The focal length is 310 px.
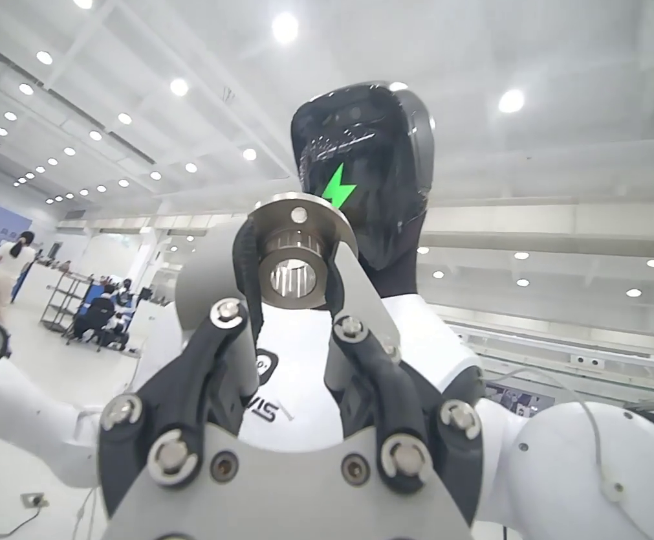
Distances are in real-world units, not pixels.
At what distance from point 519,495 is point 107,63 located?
6.78 m

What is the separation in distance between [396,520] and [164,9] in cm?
558.9

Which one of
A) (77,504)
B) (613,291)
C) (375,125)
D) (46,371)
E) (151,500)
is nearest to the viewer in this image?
(151,500)

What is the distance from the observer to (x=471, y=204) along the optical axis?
6229 millimetres

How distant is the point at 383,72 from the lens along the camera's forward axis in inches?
164.58

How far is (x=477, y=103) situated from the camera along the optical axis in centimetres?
436.3

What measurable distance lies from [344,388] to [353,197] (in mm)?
291

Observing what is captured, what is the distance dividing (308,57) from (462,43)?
77.37 inches

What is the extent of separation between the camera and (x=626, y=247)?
207.65 inches

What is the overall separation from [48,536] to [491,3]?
222.44 inches

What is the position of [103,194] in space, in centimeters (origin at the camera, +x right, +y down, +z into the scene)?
(-566.2, -190.1, 704.5)

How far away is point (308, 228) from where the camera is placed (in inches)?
5.25

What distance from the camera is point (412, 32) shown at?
144.80 inches

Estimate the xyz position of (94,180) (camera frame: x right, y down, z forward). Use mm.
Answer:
(-5743, -2201, 6777)

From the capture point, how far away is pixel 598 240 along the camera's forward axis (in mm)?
5396

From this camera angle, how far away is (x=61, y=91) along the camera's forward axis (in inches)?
200.21

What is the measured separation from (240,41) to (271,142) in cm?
174.4

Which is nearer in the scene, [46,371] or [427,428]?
[427,428]

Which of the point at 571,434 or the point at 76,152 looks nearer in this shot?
the point at 571,434

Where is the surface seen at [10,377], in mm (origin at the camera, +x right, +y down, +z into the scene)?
(-452, 159, 380)

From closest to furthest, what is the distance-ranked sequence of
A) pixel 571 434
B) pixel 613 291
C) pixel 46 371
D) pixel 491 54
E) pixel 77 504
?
pixel 571 434 < pixel 77 504 < pixel 46 371 < pixel 491 54 < pixel 613 291

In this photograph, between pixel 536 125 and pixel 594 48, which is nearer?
pixel 594 48

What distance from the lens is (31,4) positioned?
3.61m
